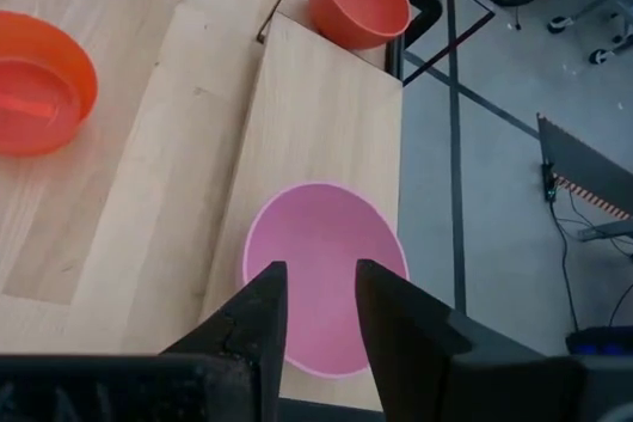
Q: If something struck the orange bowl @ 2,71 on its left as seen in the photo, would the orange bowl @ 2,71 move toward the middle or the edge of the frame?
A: the middle
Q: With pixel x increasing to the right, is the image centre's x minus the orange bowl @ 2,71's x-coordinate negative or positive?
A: positive
